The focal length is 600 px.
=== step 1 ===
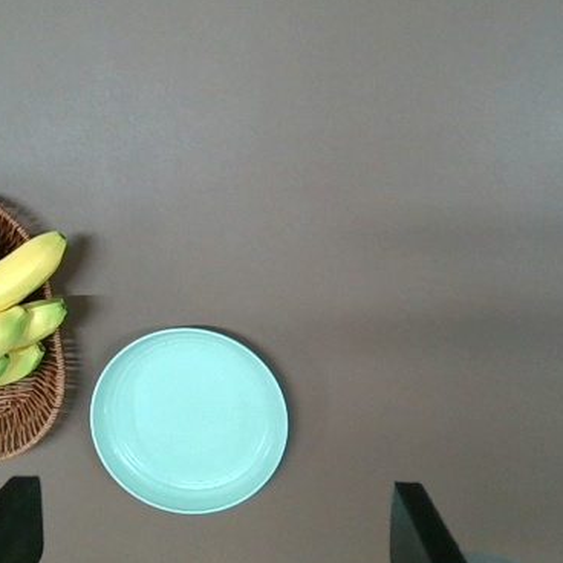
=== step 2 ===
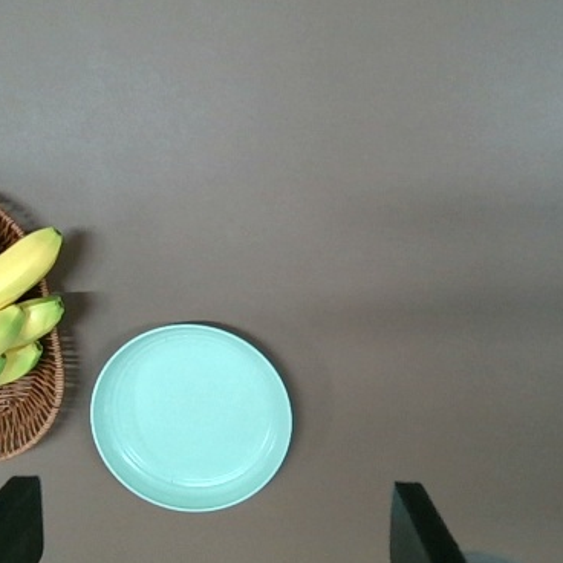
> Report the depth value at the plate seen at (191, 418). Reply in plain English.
The camera's distance to the plate seen at (191, 418) comes out to 60.2 centimeters.
